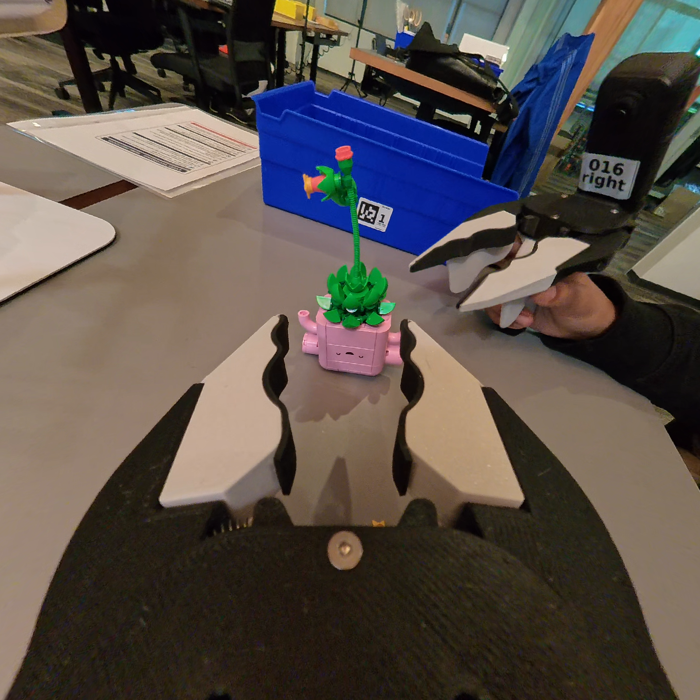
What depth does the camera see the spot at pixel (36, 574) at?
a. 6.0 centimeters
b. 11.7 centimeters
b
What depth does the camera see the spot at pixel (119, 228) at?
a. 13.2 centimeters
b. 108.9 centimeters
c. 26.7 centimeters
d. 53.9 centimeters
c
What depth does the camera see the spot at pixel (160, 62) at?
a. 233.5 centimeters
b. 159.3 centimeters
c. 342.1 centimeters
b
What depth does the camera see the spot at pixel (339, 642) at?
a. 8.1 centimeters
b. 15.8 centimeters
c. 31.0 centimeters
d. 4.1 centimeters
d
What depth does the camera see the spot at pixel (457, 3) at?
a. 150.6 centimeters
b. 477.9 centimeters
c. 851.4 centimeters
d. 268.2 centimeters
b
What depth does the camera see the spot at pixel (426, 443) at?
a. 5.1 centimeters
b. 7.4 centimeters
b
